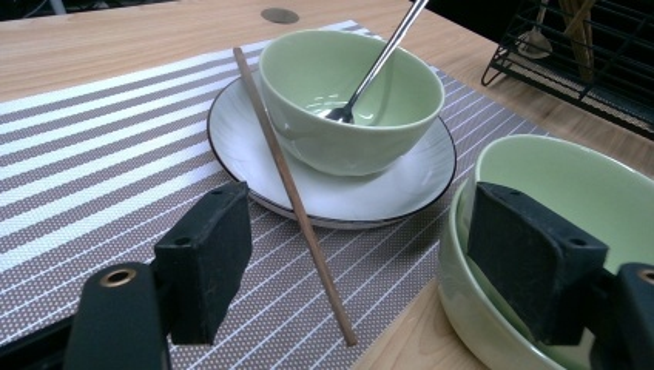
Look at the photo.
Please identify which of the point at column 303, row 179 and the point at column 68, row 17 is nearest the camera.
the point at column 303, row 179
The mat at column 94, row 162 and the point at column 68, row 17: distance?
9.2 inches
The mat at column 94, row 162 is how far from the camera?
8.9 inches
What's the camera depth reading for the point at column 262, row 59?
8.3 inches
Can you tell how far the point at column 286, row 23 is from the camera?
16.7 inches
